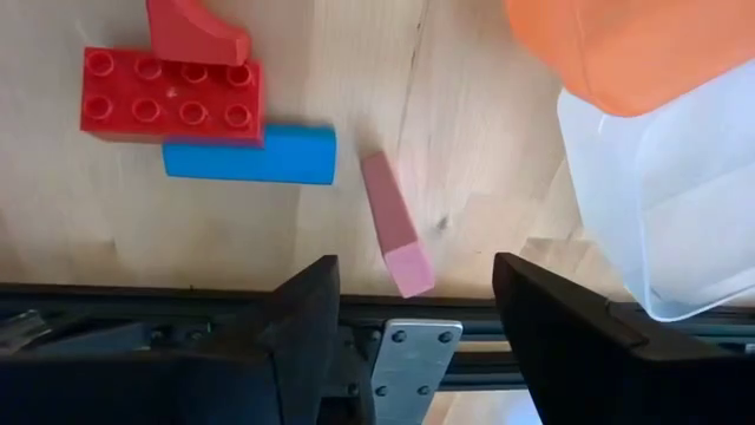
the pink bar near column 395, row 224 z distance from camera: 14 centimeters
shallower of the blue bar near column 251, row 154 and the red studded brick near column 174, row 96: the red studded brick
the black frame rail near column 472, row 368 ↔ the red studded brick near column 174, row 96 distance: 25 centimeters
